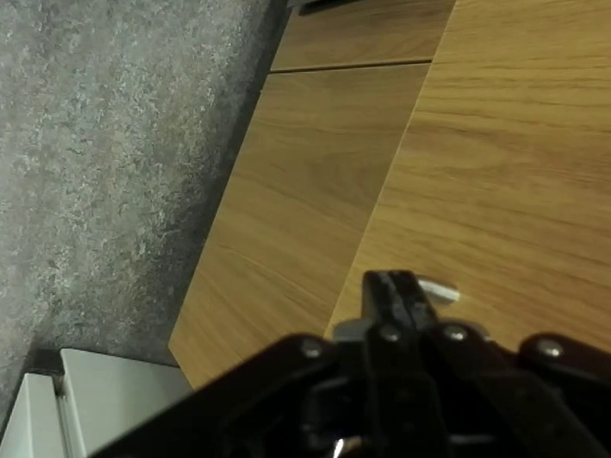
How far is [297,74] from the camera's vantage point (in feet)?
2.530

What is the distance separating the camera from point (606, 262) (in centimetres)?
18.7

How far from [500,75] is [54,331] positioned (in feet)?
2.966

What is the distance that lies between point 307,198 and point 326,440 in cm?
54.8

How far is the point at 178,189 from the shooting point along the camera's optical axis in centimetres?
98.2

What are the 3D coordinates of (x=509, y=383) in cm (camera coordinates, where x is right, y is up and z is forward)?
(3.6, -2.8, 10.3)

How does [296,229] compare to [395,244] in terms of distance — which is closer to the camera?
[395,244]

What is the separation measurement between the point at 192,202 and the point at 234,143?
0.128 m

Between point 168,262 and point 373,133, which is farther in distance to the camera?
point 168,262

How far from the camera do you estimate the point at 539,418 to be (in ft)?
0.307

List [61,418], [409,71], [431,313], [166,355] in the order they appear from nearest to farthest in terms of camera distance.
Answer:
[431,313] → [409,71] → [61,418] → [166,355]

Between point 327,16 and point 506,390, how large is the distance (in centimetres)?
69.8

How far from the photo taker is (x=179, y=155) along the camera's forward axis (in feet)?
3.172

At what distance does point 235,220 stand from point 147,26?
346mm

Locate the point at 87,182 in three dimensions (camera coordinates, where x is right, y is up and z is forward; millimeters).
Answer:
(-356, 77, 914)

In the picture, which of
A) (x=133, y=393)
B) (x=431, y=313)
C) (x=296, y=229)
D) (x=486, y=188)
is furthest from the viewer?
(x=133, y=393)

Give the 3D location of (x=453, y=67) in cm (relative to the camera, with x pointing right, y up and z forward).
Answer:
(7.1, 7.7, 27.7)

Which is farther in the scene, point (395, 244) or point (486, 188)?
point (395, 244)

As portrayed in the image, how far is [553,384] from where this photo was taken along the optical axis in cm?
11.6

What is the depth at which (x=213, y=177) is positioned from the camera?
1002mm

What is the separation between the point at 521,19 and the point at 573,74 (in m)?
0.044

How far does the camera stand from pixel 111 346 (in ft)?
3.296

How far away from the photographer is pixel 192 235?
3.326ft
